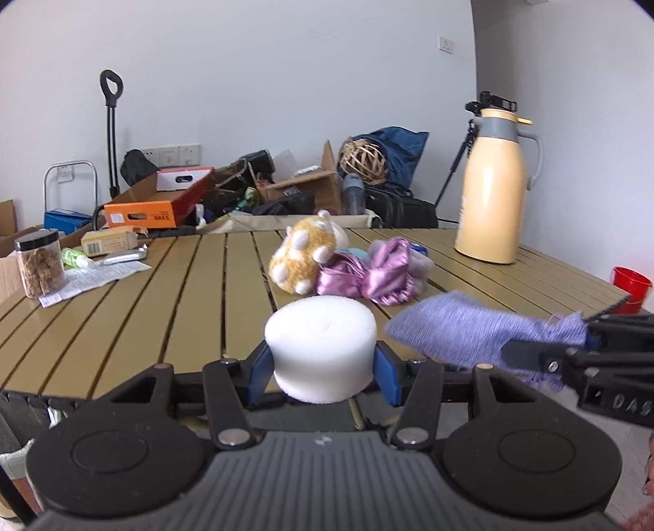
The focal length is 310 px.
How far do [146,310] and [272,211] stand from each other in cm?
47.9

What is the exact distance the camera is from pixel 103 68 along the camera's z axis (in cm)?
81.5

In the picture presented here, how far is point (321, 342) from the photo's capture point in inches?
5.32

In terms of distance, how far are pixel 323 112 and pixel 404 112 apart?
1.318 ft

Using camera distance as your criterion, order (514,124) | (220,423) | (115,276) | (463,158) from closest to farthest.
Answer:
(220,423), (115,276), (514,124), (463,158)

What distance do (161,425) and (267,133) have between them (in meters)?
1.263

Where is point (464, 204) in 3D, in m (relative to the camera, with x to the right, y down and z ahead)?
(0.290, -0.141, 0.576)

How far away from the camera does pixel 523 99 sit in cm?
189.1

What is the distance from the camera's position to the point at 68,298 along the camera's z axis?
13.12 inches

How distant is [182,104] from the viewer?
100.3cm

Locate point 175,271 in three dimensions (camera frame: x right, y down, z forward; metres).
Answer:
(-0.241, -0.002, 0.455)

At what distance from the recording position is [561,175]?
1799 mm

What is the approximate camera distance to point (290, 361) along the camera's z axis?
5.32 inches

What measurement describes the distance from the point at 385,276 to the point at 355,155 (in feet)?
3.107

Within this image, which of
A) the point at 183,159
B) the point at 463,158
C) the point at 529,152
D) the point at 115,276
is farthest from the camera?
the point at 529,152

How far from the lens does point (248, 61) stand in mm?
1018

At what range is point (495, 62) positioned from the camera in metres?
1.980

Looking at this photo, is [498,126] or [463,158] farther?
[463,158]

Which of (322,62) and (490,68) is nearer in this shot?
(322,62)

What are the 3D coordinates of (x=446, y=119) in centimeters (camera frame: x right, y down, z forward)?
(63.1, -79.4, 134.3)

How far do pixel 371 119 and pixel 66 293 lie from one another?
1308 mm

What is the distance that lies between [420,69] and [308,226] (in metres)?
1.396

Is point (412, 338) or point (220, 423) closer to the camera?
point (220, 423)
